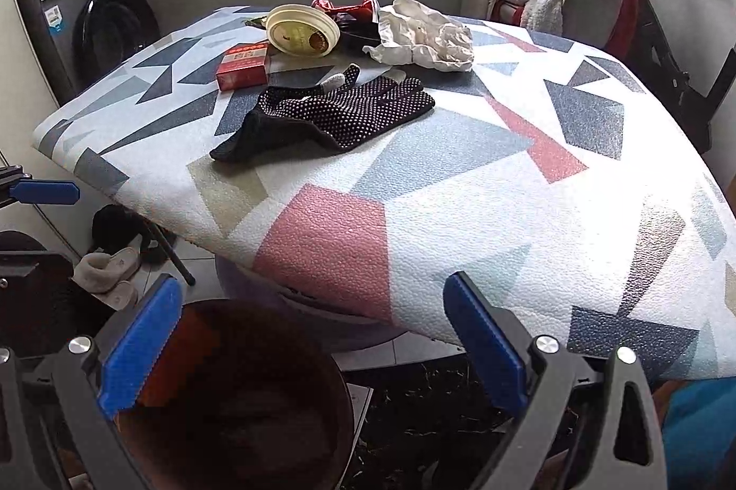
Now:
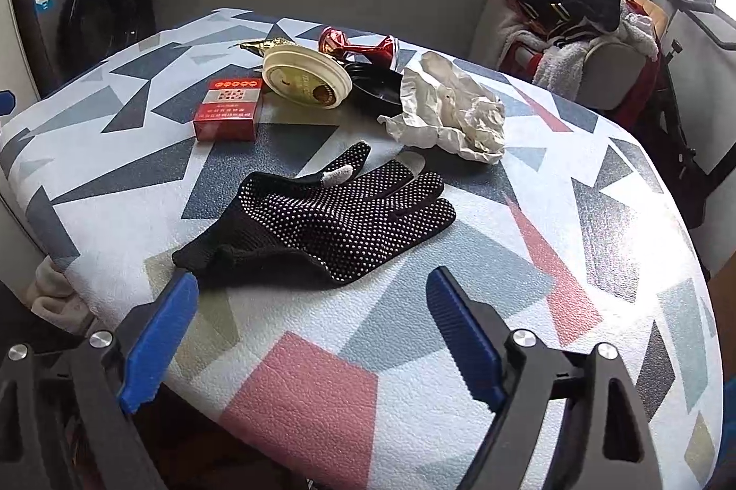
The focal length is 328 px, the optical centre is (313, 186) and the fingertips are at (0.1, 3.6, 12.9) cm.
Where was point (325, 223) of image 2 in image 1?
[327, 109]
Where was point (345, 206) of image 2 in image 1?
[343, 101]
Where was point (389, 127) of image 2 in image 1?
[373, 53]
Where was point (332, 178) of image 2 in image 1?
[329, 82]
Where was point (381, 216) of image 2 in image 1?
[372, 104]
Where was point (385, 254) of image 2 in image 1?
[378, 127]
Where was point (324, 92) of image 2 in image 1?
[318, 39]
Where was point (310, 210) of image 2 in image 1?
[314, 104]
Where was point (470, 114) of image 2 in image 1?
[440, 38]
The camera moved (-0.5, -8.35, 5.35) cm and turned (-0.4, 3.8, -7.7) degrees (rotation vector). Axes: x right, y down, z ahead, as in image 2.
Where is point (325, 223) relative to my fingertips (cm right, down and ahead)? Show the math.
In image 1: (327, 109)
Lens distortion: small
Without the rotation = (327, 109) rotated by (0.4, -3.8, 7.7) degrees = (316, 108)
Disparity in y = 108 - 223 = -115 px
Pixels from centre = 108 - 186 = -78 px
Depth = (focal length * move down - pixels from centre * move ahead) / disparity = (328 * (-8.35) - (-78) * 5.35) / (-115) = (-2738.8 - (-417.3)) / (-115) = -2321.5 / (-115) = 20.2 cm
Right of the camera = (x - centre x) * depth / focal length = (325 - 313) * 20.2 / 328 = 0.7 cm
Down from the camera = (y - centre y) * depth / focal length = (223 - 186) * 20.2 / 328 = 2.3 cm
Offset = (right, down, depth) - fingertips = (0.7, 2.3, 20.2) - (0.1, 3.6, 12.9) = (0.6, -1.3, 7.3) cm
Between the fingers? no
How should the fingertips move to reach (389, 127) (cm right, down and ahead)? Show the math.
In image 1: (373, 53)
Lens distortion: too large to triangulate
Depth ≈ 26.8 cm
Right of the camera ≈ 6.4 cm
Down from the camera ≈ -5.0 cm
Offset = (right, down, depth) - fingertips = (6.4, -5.0, 26.8) - (0.1, 3.6, 12.9) = (6.3, -8.6, 13.9) cm
Between the fingers? no
